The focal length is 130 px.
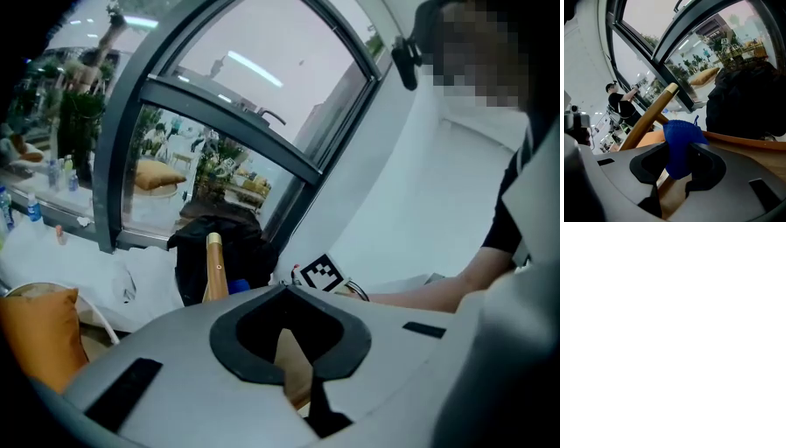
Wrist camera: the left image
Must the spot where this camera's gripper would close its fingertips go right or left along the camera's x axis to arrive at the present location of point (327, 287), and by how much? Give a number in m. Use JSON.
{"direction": "right", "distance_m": 0.061}

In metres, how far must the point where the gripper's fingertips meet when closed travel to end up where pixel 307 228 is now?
0.619

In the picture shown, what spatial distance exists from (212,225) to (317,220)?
501mm

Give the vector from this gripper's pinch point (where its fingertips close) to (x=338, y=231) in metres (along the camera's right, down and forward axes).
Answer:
(0.261, -0.011, 0.469)

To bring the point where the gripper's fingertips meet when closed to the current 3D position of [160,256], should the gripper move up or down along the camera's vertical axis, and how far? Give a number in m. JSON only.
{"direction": "down", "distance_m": 0.089}

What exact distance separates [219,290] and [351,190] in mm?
631

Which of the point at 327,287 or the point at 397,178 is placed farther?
the point at 397,178

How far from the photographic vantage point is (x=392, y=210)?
0.438m

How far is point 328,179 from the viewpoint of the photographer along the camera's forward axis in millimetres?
669

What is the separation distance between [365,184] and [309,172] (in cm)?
27.8

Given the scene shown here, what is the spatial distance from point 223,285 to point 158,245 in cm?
58.5

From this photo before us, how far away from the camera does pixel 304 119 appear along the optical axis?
522mm

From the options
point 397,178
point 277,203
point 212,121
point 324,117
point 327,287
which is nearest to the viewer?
point 327,287

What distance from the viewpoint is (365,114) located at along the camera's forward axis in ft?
1.772

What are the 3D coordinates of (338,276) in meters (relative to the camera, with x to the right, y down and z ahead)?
(0.089, 0.083, 0.183)

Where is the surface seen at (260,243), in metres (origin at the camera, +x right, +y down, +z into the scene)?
(-0.097, 0.099, 0.624)

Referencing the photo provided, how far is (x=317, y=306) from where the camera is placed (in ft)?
0.220

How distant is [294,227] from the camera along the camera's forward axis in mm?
768

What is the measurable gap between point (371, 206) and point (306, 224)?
1.115ft

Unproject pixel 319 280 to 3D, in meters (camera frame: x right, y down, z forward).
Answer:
(0.058, 0.087, 0.183)

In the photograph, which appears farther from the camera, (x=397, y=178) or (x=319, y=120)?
(x=319, y=120)

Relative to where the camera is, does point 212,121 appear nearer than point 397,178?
Yes

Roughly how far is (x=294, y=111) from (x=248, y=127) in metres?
0.234

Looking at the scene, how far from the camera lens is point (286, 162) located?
56.9 cm

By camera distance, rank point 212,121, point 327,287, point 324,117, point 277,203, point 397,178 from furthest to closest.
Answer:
point 277,203 → point 324,117 → point 397,178 → point 212,121 → point 327,287

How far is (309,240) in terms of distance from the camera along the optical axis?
2.265ft

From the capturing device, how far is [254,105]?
1.334ft
